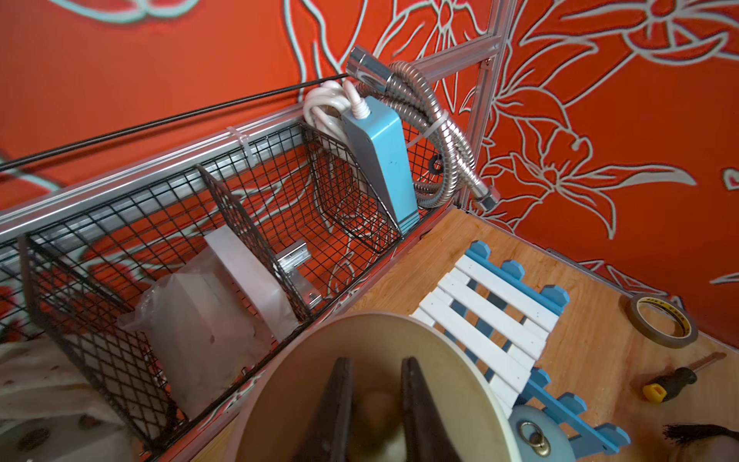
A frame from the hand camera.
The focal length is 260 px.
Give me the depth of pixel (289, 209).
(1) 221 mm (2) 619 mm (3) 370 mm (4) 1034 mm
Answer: (3) 370 mm
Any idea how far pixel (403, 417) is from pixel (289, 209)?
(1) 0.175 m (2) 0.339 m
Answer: (2) 0.339 m
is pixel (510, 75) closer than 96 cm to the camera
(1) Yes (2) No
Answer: (1) Yes
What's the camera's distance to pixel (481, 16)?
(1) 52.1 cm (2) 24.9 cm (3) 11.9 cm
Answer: (1) 52.1 cm
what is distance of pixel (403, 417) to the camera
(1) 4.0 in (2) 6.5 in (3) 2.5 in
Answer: (3) 2.5 in
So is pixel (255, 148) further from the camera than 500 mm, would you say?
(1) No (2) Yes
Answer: (1) No
